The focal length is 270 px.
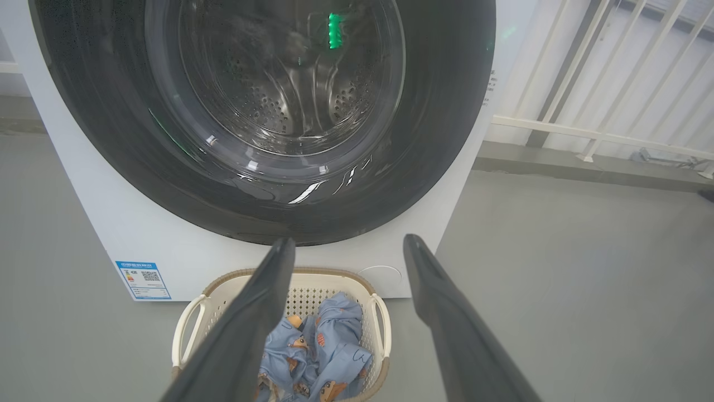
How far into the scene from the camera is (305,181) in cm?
41.0

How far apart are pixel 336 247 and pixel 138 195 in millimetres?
309

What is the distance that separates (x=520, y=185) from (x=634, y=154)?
3.007 feet

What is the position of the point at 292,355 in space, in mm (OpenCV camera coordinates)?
(-98, 241, 415)

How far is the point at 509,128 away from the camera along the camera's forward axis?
4.798ft

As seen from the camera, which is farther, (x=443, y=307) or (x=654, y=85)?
(x=654, y=85)

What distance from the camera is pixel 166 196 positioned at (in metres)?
0.360

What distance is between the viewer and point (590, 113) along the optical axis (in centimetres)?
131.4

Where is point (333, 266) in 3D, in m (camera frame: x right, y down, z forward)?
(-0.045, 0.132, 0.525)

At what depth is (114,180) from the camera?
1.202 ft

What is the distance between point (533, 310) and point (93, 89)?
89.9 cm

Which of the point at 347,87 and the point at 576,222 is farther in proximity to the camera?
the point at 576,222

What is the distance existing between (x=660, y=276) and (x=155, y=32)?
1.392m

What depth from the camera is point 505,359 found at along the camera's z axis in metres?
0.061

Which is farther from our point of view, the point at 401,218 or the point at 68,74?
the point at 401,218

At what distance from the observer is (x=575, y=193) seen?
1.259 metres

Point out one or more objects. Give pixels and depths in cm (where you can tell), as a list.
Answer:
- cream basket [186,329]
- light blue bear-print clothes [329,346]: 41.6 cm
- white railing [585,111]: 131.0 cm
- white washing machine [128,240]: 42.6 cm

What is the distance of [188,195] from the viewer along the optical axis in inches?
14.36
